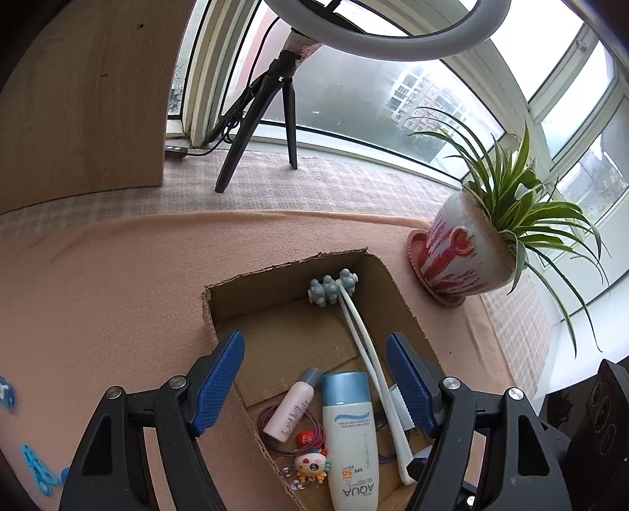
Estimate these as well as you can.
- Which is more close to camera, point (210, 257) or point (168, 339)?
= point (168, 339)
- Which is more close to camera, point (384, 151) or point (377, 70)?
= point (377, 70)
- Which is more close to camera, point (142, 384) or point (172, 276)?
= point (142, 384)
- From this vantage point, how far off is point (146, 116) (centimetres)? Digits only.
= 17.5
